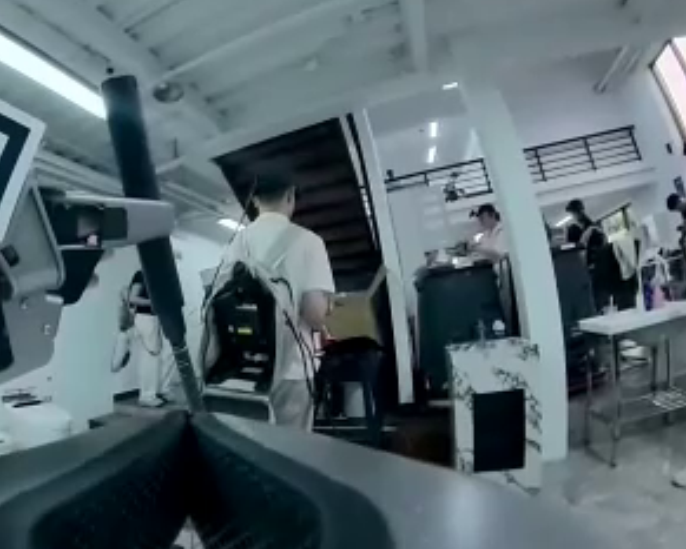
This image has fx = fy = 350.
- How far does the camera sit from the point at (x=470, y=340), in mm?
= 3857
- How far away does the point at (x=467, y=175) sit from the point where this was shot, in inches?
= 226.7
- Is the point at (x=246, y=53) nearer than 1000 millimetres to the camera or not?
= no
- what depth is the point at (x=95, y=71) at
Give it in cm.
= 262.1
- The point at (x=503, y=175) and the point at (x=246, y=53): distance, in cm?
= 285.4
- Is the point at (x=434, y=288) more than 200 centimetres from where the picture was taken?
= yes
